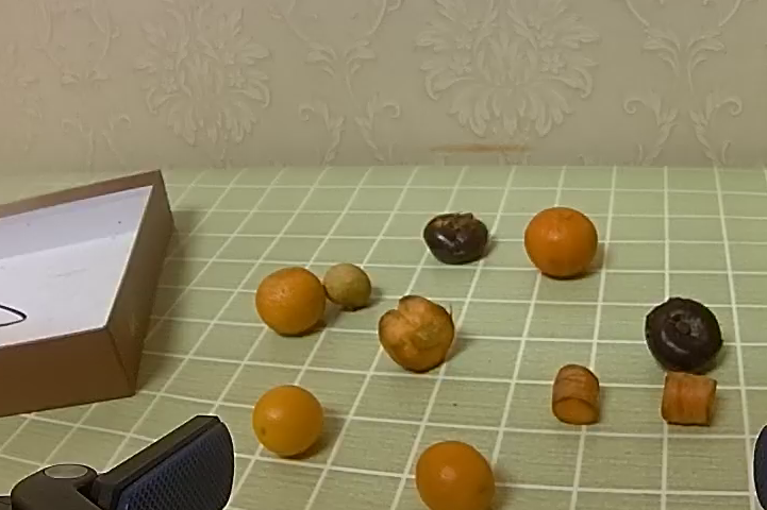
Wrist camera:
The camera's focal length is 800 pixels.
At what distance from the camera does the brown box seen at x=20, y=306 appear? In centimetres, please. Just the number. 49.4
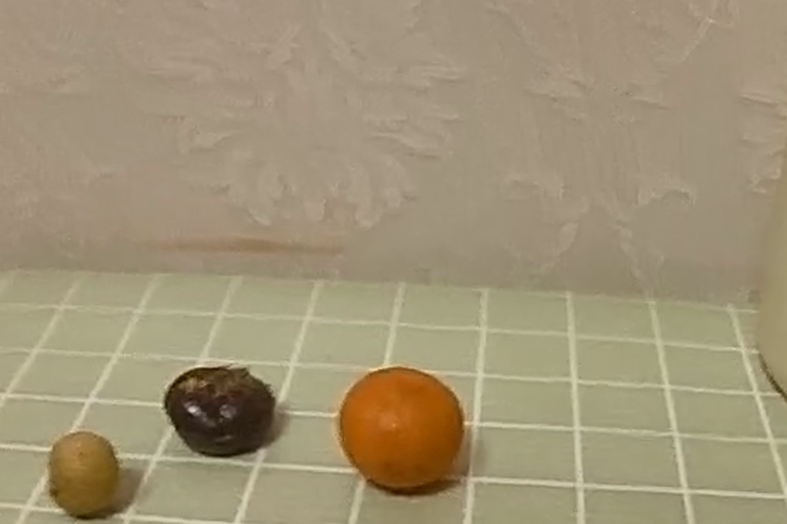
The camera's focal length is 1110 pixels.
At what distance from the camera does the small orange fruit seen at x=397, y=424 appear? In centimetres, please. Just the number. 36.9
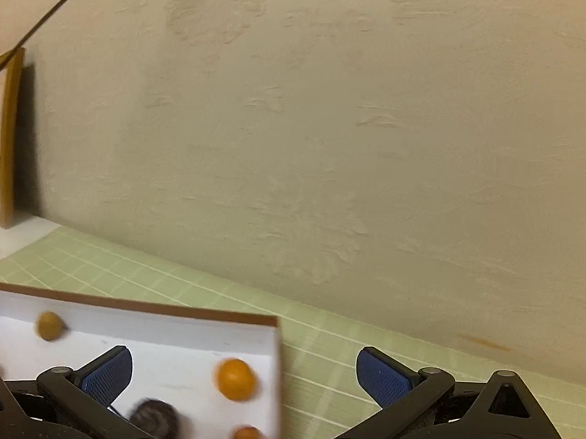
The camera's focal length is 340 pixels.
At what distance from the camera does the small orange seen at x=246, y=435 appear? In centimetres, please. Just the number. 21.2
